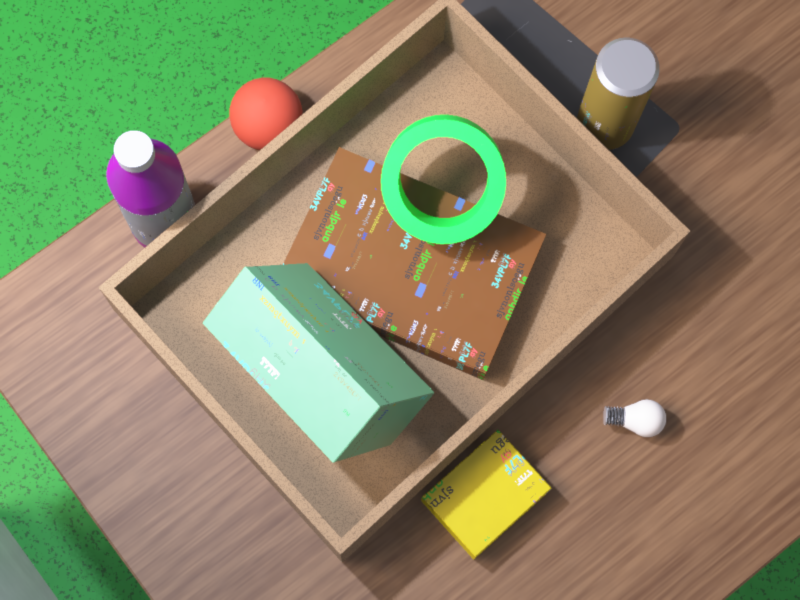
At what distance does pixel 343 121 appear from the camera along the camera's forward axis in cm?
136.5

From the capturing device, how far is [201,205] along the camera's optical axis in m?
1.277

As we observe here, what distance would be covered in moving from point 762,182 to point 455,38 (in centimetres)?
30.8

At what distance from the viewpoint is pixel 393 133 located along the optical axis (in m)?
1.373

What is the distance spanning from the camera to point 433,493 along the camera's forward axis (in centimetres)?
126.6

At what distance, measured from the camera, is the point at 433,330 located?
129.5 centimetres

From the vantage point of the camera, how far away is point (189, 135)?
211.2 centimetres

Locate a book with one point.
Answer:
[412,273]

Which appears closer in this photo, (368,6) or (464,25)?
(464,25)

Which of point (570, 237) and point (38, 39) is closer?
point (570, 237)

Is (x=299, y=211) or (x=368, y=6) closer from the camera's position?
(x=299, y=211)

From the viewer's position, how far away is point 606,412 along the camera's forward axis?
1.289 m

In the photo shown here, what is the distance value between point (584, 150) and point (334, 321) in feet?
0.898

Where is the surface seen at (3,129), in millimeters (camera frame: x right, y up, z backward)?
(-555, 238, -2110)

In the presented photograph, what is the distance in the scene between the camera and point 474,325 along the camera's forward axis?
1.297 m

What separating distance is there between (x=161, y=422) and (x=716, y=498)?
0.483 meters

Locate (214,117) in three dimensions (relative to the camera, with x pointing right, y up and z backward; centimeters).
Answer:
(-26.1, 25.6, -212.0)

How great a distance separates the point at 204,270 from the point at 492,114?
0.978ft
